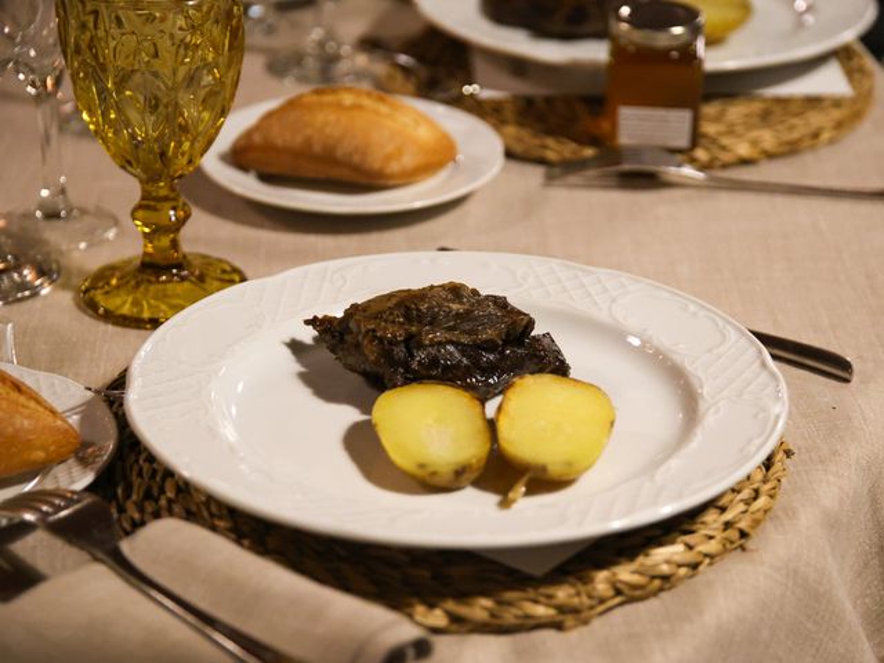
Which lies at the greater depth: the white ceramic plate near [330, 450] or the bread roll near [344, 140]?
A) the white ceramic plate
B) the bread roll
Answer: B
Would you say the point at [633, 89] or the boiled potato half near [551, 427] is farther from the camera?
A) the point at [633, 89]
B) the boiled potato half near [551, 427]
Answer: A
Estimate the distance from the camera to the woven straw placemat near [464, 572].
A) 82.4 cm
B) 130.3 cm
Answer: A
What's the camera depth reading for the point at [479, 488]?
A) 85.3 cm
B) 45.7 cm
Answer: A
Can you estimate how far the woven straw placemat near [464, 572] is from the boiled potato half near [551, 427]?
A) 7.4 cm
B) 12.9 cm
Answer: A
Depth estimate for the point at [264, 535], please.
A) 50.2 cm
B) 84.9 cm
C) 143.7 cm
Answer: B
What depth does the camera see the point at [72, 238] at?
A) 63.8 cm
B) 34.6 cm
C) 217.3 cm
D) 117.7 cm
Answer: D
